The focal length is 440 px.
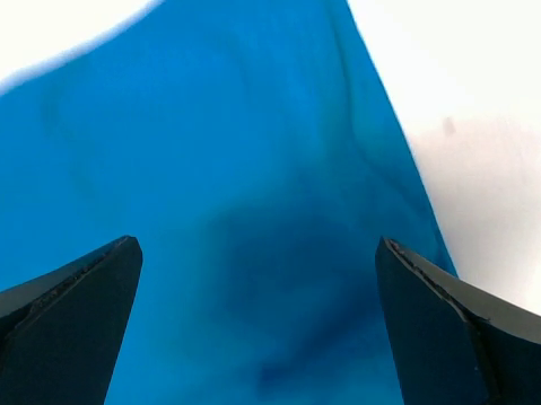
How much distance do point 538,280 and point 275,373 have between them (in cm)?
12.8

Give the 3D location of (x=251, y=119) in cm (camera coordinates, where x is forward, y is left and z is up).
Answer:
(19.3, 0.8, 3.6)

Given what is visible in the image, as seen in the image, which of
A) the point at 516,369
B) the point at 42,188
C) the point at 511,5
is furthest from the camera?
the point at 42,188

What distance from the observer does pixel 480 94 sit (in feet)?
0.593

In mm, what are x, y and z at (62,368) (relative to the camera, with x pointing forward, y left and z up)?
(98, 46, -37)

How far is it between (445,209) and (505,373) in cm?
13.2

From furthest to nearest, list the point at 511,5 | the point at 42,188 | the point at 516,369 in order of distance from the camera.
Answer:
the point at 42,188
the point at 511,5
the point at 516,369

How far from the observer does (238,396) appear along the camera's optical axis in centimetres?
21.9

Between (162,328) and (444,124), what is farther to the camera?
(162,328)

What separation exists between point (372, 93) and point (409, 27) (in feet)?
0.098

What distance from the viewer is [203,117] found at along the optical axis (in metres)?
0.194

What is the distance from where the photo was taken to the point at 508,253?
192mm

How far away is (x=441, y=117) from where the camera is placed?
0.184 m

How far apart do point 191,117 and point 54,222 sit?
0.277 feet

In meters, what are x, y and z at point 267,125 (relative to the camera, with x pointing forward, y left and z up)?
(0.192, 0.001, 0.033)

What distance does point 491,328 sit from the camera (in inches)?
3.00

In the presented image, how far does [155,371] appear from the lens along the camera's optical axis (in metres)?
0.221

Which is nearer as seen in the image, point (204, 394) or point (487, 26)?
point (487, 26)

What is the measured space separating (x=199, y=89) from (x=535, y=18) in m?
0.140

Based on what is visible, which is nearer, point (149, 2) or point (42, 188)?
point (149, 2)

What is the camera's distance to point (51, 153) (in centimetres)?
20.5

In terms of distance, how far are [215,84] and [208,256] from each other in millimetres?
78

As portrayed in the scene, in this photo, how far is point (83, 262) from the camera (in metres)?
0.117
